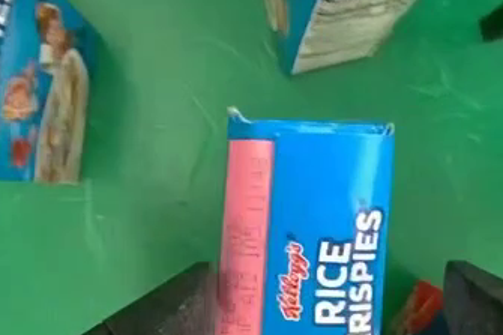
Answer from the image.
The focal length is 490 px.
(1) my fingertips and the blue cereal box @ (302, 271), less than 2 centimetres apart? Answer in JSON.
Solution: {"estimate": true}
